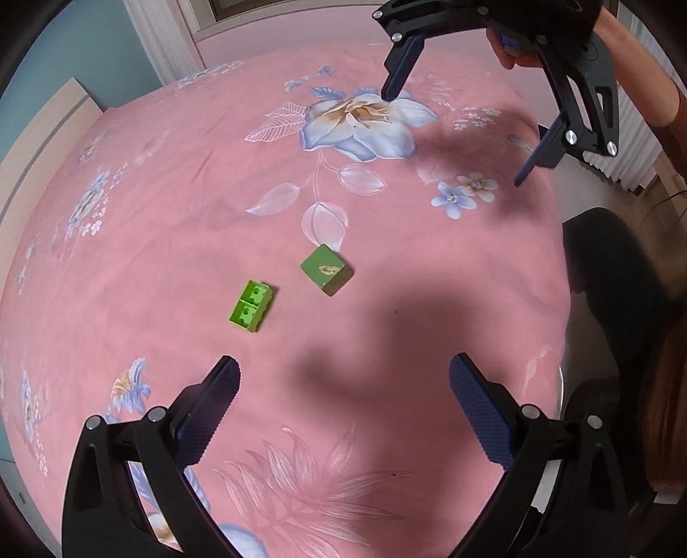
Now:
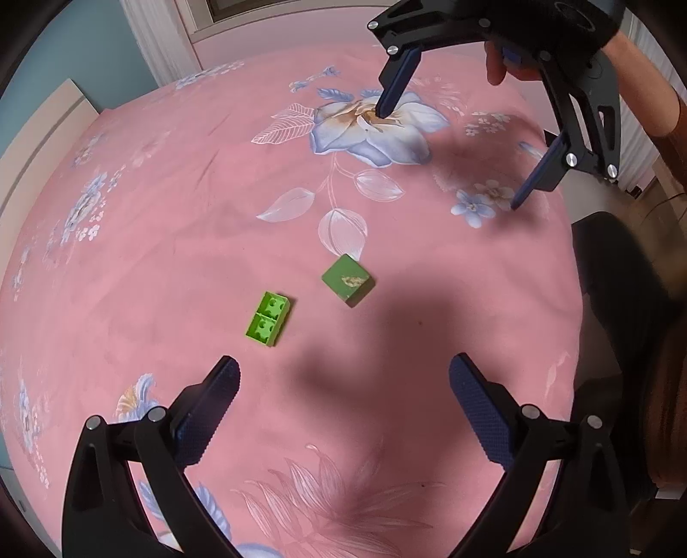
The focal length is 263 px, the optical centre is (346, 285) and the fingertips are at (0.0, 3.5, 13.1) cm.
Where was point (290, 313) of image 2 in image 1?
[273, 301]
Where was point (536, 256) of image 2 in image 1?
[519, 248]
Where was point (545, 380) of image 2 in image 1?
[524, 373]
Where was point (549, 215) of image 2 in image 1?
[536, 208]
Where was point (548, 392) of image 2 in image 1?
[527, 385]
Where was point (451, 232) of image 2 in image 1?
[430, 223]
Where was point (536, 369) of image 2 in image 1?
[514, 362]
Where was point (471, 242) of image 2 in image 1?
[450, 232]
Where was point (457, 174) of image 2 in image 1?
[441, 168]
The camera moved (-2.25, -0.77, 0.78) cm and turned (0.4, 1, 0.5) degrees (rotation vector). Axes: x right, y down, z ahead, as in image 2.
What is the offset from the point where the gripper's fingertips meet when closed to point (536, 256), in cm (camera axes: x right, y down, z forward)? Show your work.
Same point in image 1: (519, 248)
Lens distortion: too large to triangulate
Depth by eye ≈ 19.7 cm
Right of the camera ≈ 17.8 cm
Down from the camera ≈ -2.7 cm
From the fingertips = (right, down, depth) − fingertips = (17.8, -2.7, 19.7) − (0.0, 3.5, 13.1) = (17.8, -6.2, 6.6) cm
Is that point where the fingertips would close? no
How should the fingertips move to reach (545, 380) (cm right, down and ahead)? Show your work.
Same point in image 1: (524, 373)
Lens distortion: too large to triangulate
Depth by eye ≈ 15.1 cm
Right of the camera ≈ 15.6 cm
Down from the camera ≈ 7.4 cm
From the fingertips = (right, down, depth) − fingertips = (15.6, 7.4, 15.1) − (0.0, 3.5, 13.1) = (15.6, 3.9, 2.0) cm
Is that point where the fingertips would close? no
